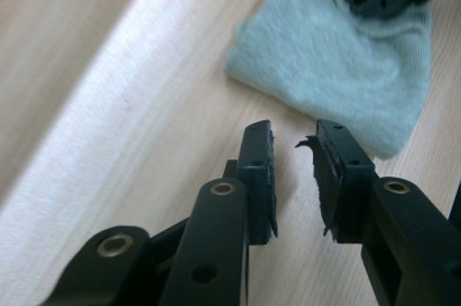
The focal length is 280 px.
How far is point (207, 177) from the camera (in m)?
0.117
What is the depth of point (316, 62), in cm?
11.4
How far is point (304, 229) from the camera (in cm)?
12.3
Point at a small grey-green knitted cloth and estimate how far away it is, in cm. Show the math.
Location: (342, 64)
Edge pixels: (260, 11), (426, 94)
Span in the image = sqrt((426 - 260)**2 + (94 - 11)**2) = 186 px
True span ~ 7.5 cm
Depth = focal length * true span / span in the image = 280 * 7.5 / 186 = 11.3 cm
